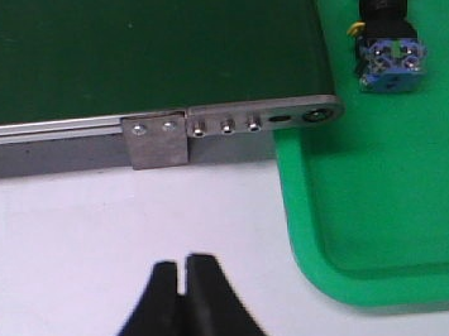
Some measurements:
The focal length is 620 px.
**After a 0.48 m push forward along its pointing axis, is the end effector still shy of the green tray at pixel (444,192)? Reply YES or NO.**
NO

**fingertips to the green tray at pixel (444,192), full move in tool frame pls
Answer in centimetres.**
right: 14.8 cm, down: 8.6 cm and forward: 23.0 cm

